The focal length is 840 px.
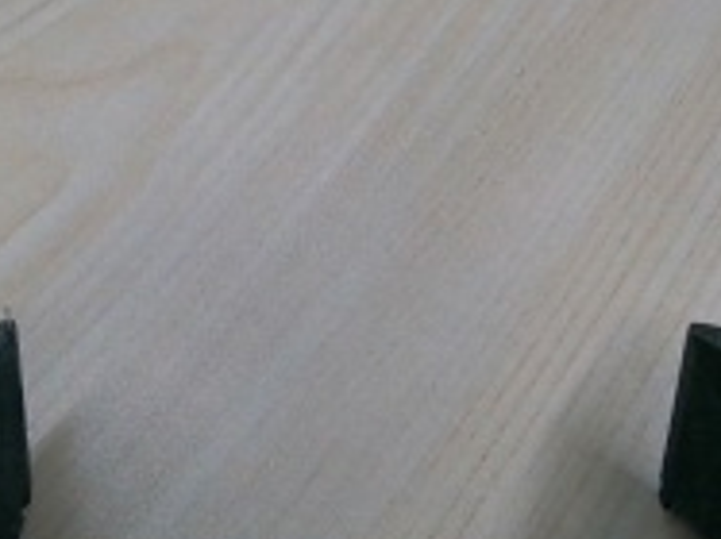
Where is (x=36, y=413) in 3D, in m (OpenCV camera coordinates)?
(-0.042, 0.019, 0.103)

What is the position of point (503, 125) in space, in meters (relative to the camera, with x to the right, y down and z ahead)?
(0.022, -0.022, 0.135)

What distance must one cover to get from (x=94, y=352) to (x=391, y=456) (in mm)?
41

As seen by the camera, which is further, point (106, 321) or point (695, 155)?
point (695, 155)

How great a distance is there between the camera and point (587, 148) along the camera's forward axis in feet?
0.440

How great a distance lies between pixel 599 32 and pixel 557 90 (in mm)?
16

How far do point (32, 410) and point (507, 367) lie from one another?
0.205 ft

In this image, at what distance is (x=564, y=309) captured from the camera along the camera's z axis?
0.389 ft

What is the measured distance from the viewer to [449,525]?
0.332ft

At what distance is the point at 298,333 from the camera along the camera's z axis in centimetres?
11.3

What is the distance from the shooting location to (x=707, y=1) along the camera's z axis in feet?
0.506

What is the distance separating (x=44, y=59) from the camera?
134mm

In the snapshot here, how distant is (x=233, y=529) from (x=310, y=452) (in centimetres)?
1.4

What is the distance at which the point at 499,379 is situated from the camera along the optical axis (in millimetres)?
112

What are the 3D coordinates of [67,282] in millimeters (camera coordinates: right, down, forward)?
(-41, 2, 113)

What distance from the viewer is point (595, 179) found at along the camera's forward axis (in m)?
0.131

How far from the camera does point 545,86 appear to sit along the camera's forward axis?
0.140 m

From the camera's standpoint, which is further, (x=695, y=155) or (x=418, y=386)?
(x=695, y=155)

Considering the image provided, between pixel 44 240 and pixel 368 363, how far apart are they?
0.050 meters

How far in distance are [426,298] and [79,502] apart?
5.3 centimetres
